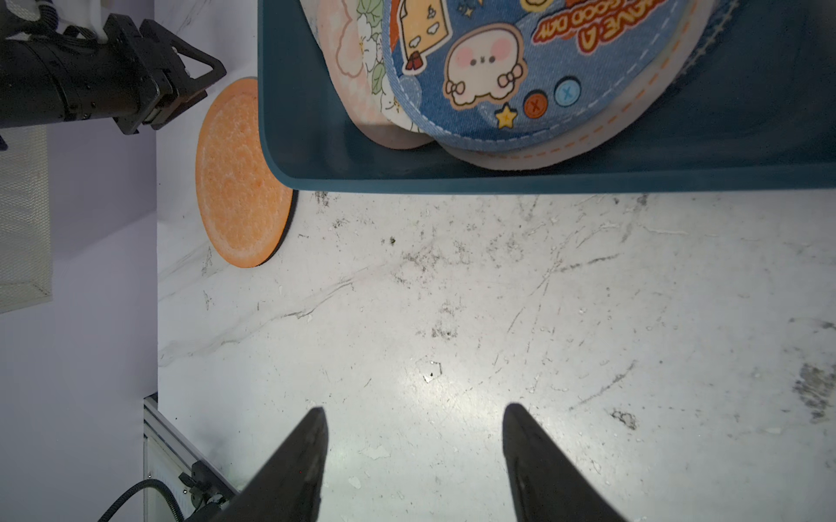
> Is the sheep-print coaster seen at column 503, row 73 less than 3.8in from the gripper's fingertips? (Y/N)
N
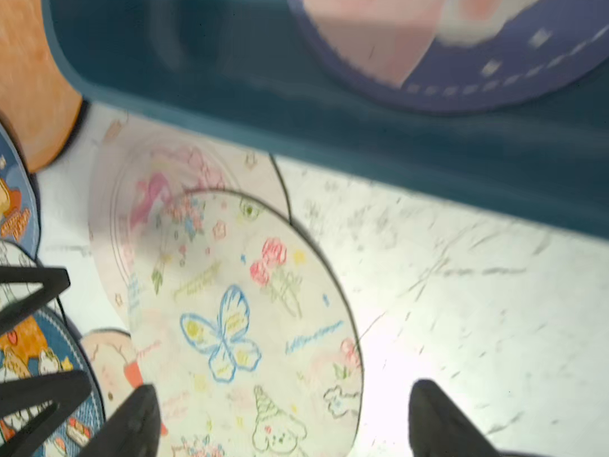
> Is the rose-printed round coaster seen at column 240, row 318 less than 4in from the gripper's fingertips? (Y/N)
N
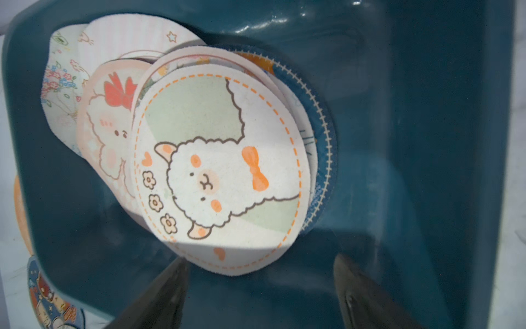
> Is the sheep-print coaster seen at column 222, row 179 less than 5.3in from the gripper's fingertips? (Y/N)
Y
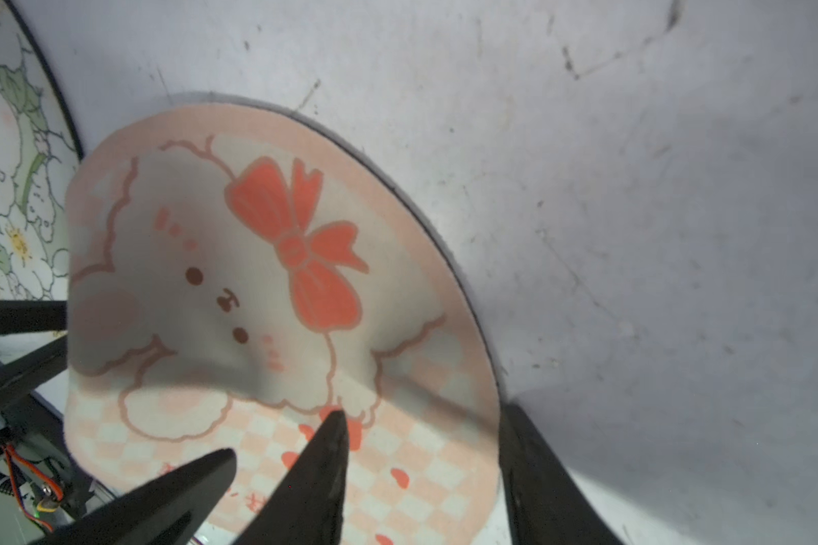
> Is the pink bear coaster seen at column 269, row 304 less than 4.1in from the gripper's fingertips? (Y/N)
Y
